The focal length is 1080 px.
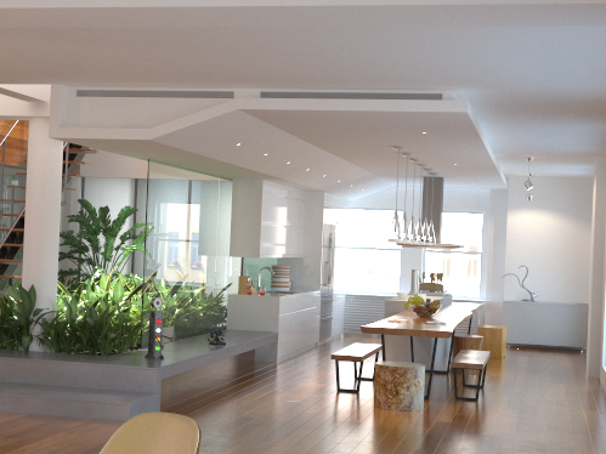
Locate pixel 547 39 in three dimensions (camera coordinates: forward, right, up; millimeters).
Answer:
(6180, 1398, 1074)

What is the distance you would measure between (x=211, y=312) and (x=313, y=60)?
20.5ft

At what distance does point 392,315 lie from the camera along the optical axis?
13307mm

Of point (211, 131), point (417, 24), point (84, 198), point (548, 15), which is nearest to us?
point (548, 15)

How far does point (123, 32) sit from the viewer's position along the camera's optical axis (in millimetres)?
6495

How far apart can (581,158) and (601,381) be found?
2.86 metres

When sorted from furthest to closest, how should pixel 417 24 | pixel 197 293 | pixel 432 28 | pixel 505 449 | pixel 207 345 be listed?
pixel 197 293 → pixel 207 345 → pixel 505 449 → pixel 432 28 → pixel 417 24

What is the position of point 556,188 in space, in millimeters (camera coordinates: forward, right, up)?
(17145, 4038, 608)

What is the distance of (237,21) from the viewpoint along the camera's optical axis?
18.5ft

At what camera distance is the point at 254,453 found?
24.6 ft

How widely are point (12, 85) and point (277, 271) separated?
6440 millimetres

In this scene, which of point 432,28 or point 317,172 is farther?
point 317,172

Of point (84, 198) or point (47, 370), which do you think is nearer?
point (47, 370)

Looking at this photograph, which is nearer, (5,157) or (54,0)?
(54,0)

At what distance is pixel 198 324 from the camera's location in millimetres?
12460

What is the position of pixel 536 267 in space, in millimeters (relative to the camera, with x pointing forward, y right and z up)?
(17184, 3721, -650)

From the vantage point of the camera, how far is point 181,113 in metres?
8.78

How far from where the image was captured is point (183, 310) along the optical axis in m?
11.9

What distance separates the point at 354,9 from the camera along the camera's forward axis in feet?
17.2

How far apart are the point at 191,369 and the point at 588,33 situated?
5.43 meters

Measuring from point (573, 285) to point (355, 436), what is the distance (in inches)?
375

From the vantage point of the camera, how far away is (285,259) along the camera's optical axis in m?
16.0

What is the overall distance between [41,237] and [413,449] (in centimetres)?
424
